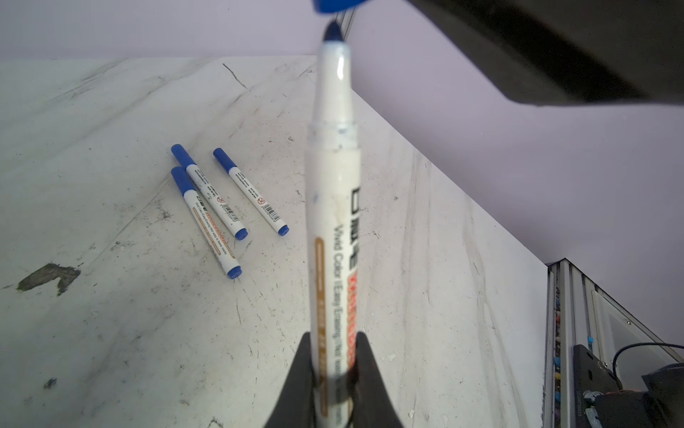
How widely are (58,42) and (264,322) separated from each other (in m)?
0.408

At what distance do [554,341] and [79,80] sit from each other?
29.73 inches

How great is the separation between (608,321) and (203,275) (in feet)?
2.253

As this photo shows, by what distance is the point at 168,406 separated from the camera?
174mm

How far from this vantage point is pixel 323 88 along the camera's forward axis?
0.052 metres

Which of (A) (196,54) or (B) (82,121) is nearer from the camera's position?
(B) (82,121)

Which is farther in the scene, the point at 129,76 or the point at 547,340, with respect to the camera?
the point at 547,340

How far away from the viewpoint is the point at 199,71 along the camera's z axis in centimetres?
40.1

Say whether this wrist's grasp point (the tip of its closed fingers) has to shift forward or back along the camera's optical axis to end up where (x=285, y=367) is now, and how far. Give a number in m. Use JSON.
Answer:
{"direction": "forward", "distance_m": 0.122}

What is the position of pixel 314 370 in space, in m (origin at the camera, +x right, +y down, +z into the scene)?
(-0.006, 0.040, 0.065)

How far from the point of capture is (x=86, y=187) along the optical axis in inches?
9.25

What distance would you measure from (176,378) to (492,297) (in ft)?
1.343

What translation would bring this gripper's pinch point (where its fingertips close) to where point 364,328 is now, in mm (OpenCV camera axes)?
(32, 70, 171)

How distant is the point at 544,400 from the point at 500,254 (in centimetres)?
20.9

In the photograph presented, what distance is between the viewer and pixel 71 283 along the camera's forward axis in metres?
0.191

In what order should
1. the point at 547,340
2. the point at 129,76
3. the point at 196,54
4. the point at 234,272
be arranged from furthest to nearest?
the point at 196,54
the point at 547,340
the point at 129,76
the point at 234,272

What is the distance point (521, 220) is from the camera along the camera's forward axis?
0.539 meters

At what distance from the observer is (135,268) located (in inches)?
8.42

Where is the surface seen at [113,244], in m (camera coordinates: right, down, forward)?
(-0.201, 0.029, 0.217)

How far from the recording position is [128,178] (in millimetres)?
256

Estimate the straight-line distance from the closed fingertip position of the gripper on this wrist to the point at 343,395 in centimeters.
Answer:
3.1

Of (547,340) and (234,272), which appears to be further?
(547,340)

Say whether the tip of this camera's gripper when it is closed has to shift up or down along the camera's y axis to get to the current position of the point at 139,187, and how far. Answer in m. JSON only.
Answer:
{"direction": "up", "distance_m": 0.074}

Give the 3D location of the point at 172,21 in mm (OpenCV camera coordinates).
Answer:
(-250, -270, 367)

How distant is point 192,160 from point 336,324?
29.5 centimetres

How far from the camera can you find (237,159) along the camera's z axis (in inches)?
12.99

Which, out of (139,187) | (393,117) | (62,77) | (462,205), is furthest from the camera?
(393,117)
